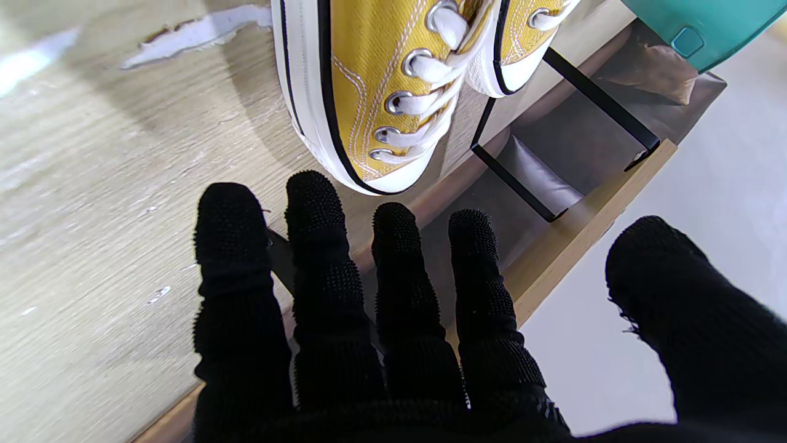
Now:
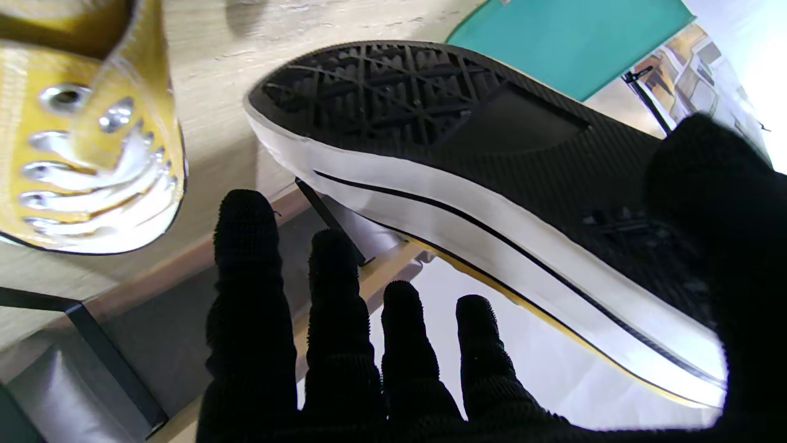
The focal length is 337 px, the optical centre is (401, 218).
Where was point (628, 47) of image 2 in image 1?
out of view
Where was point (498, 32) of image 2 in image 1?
out of view
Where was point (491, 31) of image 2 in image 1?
out of view
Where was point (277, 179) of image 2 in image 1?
[460, 140]
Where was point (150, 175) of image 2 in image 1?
[460, 72]
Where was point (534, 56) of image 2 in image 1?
out of view
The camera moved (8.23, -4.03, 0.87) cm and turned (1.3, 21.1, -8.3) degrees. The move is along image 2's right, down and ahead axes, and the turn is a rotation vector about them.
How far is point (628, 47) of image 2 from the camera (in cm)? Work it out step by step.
In image 1: out of view, so can't triangulate
Depth by eye ≈ 33.4 cm
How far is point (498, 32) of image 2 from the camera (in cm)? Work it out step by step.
In image 1: out of view, so can't triangulate
Depth by eye ≈ 35.3 cm
